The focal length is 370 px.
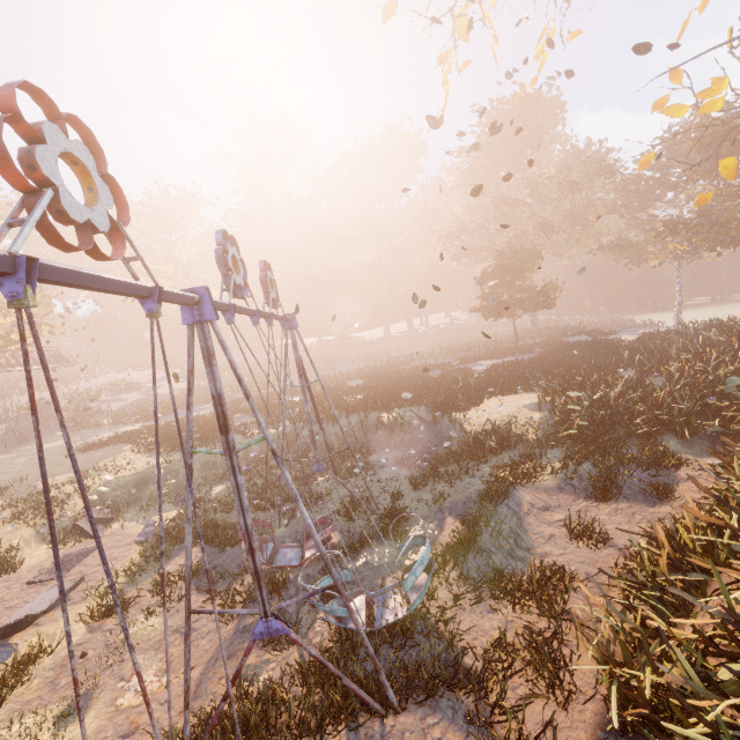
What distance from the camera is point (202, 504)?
13.7 metres

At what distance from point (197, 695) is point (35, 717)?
2.80 m

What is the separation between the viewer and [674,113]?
36.9 ft

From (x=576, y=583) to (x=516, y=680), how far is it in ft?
8.18

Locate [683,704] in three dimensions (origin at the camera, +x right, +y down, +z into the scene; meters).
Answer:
(3.11, 3.31, 3.66)

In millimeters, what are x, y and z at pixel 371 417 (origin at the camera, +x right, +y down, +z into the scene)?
(88, 2442, 18828)

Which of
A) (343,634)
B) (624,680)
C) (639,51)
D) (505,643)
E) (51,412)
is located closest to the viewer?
(624,680)

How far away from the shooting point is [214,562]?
9.94 metres

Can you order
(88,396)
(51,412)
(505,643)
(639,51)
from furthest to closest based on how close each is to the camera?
(88,396)
(51,412)
(639,51)
(505,643)

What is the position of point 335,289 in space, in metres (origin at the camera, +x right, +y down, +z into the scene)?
(-5.30, -12.49, 57.50)

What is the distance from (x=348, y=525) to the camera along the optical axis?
1076cm

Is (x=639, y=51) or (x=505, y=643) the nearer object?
(x=505, y=643)

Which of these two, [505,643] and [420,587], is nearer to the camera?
[505,643]

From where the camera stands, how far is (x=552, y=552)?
8.23 m

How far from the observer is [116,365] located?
5625 cm

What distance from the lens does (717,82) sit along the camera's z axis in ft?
33.5

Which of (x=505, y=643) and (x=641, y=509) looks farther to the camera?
(x=641, y=509)

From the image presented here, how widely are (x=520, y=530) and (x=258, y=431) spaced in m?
14.9

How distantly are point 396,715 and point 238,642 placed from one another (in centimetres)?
361

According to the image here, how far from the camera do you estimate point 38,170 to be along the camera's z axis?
244 centimetres

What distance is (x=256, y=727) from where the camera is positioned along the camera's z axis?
5.41m

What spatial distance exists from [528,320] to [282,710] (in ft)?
229

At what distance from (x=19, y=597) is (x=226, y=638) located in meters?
7.03
